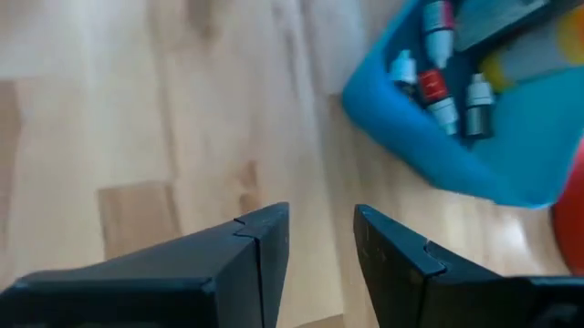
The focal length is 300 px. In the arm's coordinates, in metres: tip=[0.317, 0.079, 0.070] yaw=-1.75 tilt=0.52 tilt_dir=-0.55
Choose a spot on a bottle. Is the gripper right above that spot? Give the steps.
Bottle: pixel (546, 51)
Going straight down, the gripper lands at: (287, 207)
Offset right in the picture ≈ 0.150 m
Offset up in the picture ≈ 0.095 m
Picture right, in the arm's axes = (cos(yaw), sin(yaw)) = (cos(-1.75), sin(-1.75)) = (-0.178, -0.984)
Picture up, in the arm's axes = (-sin(yaw), cos(yaw)) = (0.984, -0.178)
Move = offset right · picture right + offset up · picture up = 0.150 · (-0.178, -0.984) + 0.095 · (0.984, -0.178) = (0.067, -0.165) m
New position = tip + move = (0.317, 0.079) + (0.067, -0.165) = (0.384, -0.086) m
Distance to move = √(0.067² + (-0.165)²) = 0.178 m
Lined up (within 0.02 m)? 0.178 ≥ 0.02, so no
